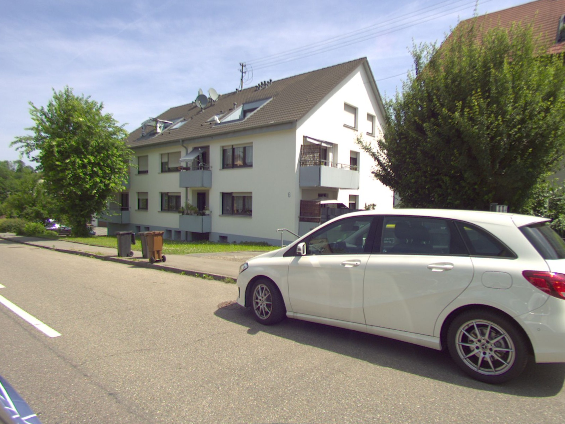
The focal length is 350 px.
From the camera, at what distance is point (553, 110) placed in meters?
7.34

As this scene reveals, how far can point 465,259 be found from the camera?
10.8 feet

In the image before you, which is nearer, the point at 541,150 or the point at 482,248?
the point at 482,248

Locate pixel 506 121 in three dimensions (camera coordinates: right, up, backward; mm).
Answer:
(4310, 1706, -6825)

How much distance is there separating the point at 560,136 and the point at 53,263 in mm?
15156

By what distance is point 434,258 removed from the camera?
3.53 meters

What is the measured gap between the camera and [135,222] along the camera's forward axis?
26.8 metres

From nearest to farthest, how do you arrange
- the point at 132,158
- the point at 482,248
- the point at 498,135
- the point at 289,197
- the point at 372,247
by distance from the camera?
the point at 482,248 < the point at 372,247 < the point at 498,135 < the point at 289,197 < the point at 132,158

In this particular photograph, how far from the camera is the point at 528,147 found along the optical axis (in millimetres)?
7254

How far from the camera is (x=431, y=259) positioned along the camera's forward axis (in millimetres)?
3486

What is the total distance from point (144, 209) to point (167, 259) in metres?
16.0

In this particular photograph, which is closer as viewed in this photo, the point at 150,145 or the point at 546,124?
the point at 546,124

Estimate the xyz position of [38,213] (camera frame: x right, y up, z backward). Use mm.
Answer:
(-19217, -116, -27521)

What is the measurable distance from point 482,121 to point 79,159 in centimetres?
2195

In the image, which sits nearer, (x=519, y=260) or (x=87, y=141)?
(x=519, y=260)

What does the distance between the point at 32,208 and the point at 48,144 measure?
33.5 feet

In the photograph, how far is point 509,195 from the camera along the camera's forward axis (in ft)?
26.3

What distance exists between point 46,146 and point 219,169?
10.6 metres

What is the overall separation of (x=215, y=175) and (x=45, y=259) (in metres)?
9.61

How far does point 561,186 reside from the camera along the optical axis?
28.6 ft

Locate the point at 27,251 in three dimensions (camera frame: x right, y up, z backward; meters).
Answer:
(-13.41, -1.99, -18.37)

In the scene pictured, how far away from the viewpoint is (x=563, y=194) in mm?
8823

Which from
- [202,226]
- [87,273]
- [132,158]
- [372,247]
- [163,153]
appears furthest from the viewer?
[132,158]
